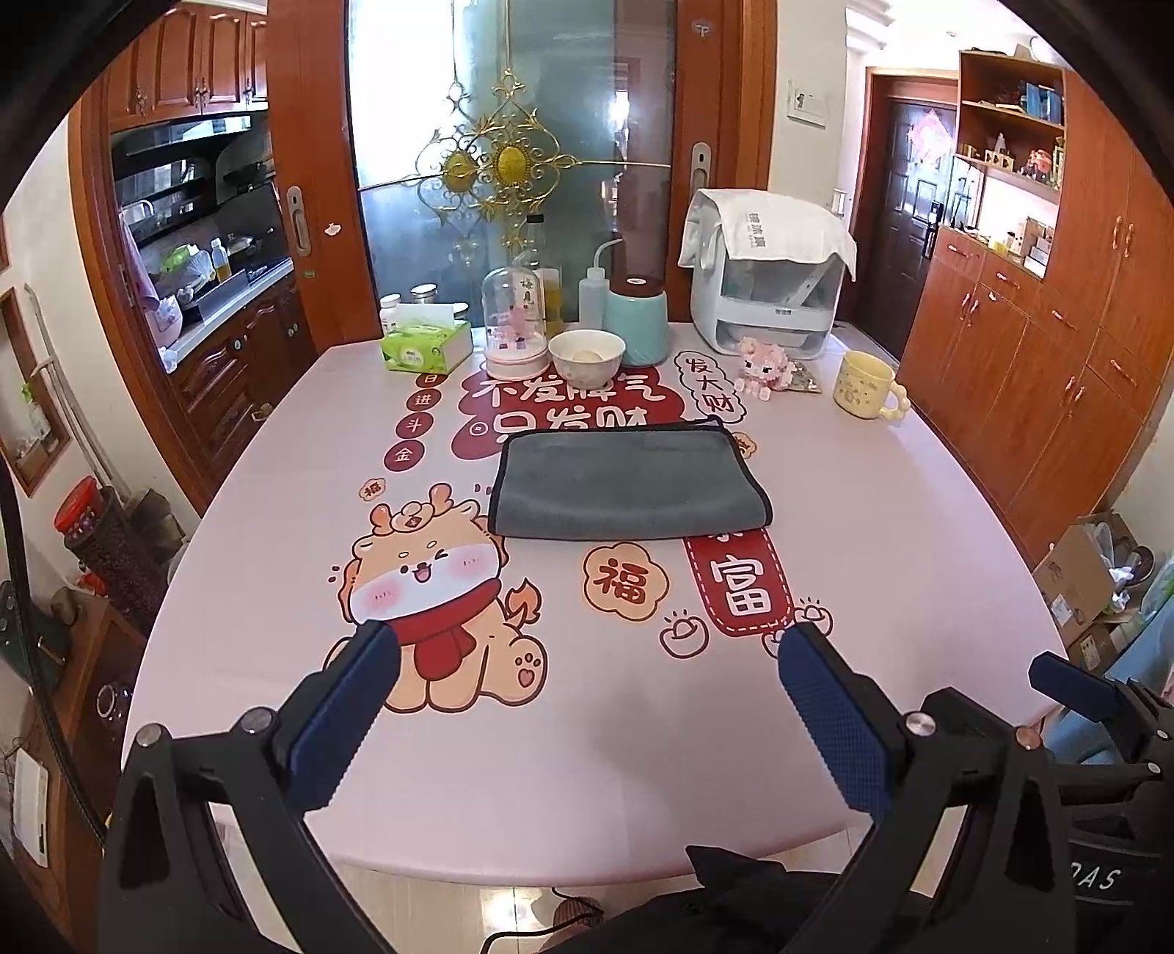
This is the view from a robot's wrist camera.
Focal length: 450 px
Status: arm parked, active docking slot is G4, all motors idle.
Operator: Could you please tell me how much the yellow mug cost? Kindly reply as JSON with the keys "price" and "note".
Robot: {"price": null, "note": "Sorry, the price of the mug can't be told from the photo."}
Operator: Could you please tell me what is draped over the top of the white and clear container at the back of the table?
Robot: A white towel.
Operator: What is the true length of the towel at pixel (632, 485), not its size in pixels? Tell me briefly.
Robot: 295mm, roughly.
Operator: what is distance of the pink toy at pixel (764, 364) to the camera
Tell me briefly.
Robot: Roughly 628mm from the viewpoint.
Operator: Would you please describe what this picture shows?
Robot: The picture shows a pink table with cartoon and Chinese-character designs, a folded grey cloth in the middle and various household items along the back, with black gripper parts in the foreground of a home interior.
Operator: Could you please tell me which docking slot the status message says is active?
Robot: Slot G4.
